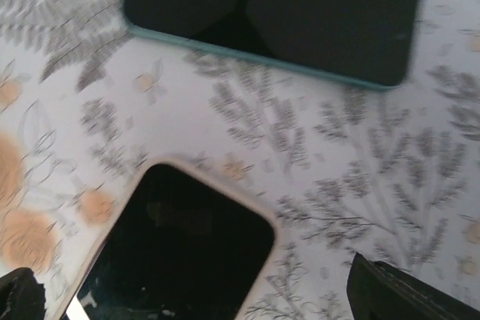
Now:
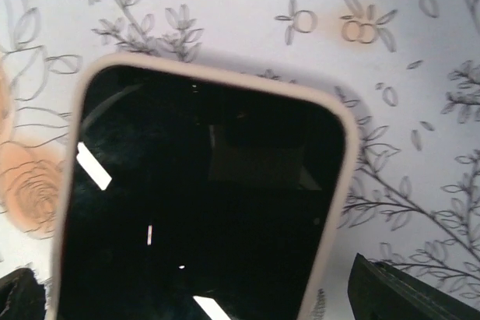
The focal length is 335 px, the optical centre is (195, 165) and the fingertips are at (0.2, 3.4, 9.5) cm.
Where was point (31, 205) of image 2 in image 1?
[21, 253]
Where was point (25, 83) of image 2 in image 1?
[35, 174]
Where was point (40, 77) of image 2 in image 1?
[47, 172]
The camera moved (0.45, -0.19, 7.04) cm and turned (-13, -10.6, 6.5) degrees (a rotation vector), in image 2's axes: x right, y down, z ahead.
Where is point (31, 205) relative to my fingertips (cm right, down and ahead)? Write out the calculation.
Same point in image 1: (21, 253)
Lens distortion: small
Without the rotation = (21, 253) rotated by (13, 10.6, -6.5) degrees = (104, 185)
Parallax in x = 104 − 31 = 73 px
Pixels from centre = 104 − 195 = -91 px
Depth = (focal length × move right − pixels from centre × move ahead) / parallax = (335 × 0.45 − (-91) × 7.04) / 73 = (150.75 − (-640.64)) / 73 = 791.39 / 73 = 10.8 cm
Right of the camera = (x − centre x) × depth / focal length = (31 − 195) × 10.8 / 335 = -5.3 cm
Down from the camera = (y − centre y) × depth / focal length = (205 − 165) × 10.8 / 335 = 1.3 cm
Offset = (right, down, depth) − fingertips = (-5.3, 1.3, 10.8) − (0.2, 3.4, 9.5) = (-5.5, -2.1, 1.3) cm
Would the fingertips close on that exact spot? no
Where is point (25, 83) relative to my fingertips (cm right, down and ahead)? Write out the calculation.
Same point in image 1: (35, 174)
Lens distortion: small
Without the rotation = (35, 174) rotated by (13, 10.6, -6.5) degrees = (102, 113)
Parallax in x = 102 − 25 = 77 px
Pixels from centre = 102 − 195 = -93 px
Depth = (focal length × move right − pixels from centre × move ahead) / parallax = (335 × 0.45 − (-93) × 7.04) / 77 = (150.75 − (-654.72)) / 77 = 805.47 / 77 = 10.5 cm
Right of the camera = (x − centre x) × depth / focal length = (25 − 195) × 10.5 / 335 = -5.3 cm
Down from the camera = (y − centre y) × depth / focal length = (83 − 165) × 10.5 / 335 = -2.6 cm
Offset = (right, down, depth) − fingertips = (-5.3, -2.6, 10.5) − (0.2, 3.4, 9.5) = (-5.5, -6.0, 1.0) cm
Would the fingertips close on that exact spot? no
